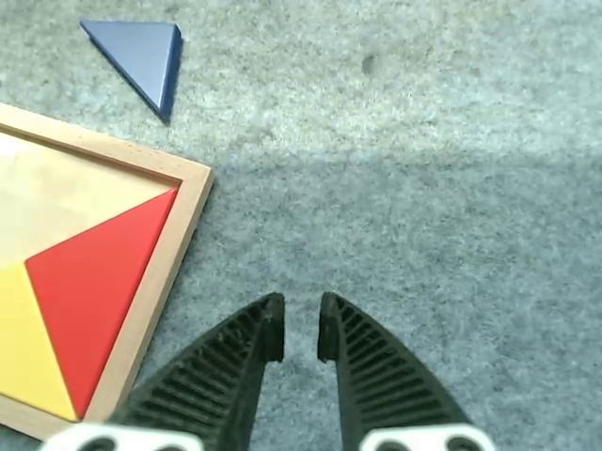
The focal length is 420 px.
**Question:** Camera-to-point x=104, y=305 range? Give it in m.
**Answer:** 0.166 m.

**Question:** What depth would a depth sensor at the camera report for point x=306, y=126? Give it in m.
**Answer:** 0.194 m.

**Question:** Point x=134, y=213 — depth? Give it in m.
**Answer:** 0.175 m.

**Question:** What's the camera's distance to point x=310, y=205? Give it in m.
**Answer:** 0.184 m.

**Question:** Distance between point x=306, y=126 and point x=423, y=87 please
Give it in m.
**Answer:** 0.058 m.

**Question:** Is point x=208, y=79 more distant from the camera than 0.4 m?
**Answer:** No.

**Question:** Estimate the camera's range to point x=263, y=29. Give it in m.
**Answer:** 0.208 m.

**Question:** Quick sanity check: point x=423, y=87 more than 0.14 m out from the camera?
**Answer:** Yes.

